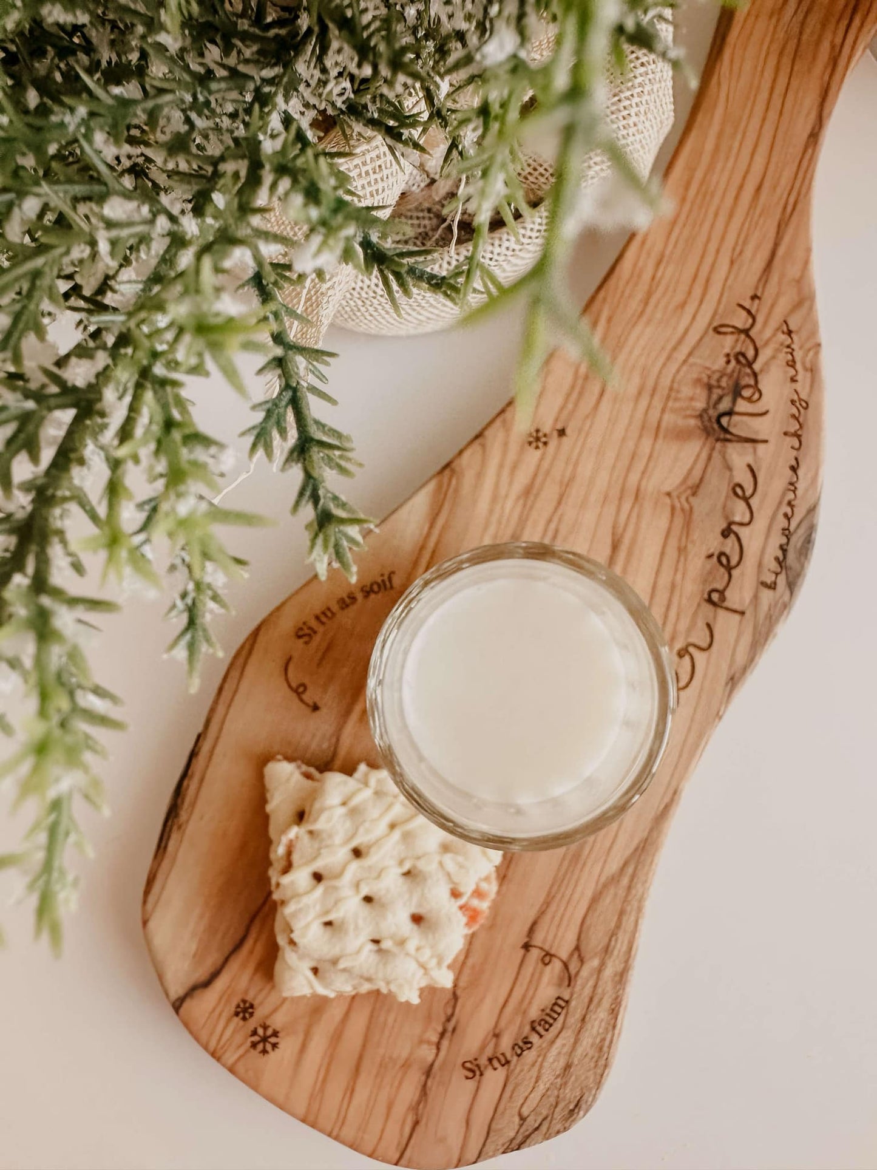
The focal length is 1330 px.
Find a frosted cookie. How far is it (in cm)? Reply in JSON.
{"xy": [367, 886], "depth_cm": 35.5}
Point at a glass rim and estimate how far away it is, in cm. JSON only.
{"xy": [653, 656], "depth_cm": 34.7}
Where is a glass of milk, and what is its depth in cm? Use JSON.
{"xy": [522, 695], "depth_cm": 34.6}
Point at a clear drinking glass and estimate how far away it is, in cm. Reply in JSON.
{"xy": [618, 757], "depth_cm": 34.9}
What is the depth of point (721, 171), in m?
0.36
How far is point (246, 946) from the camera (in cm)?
36.6
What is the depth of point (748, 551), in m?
0.37
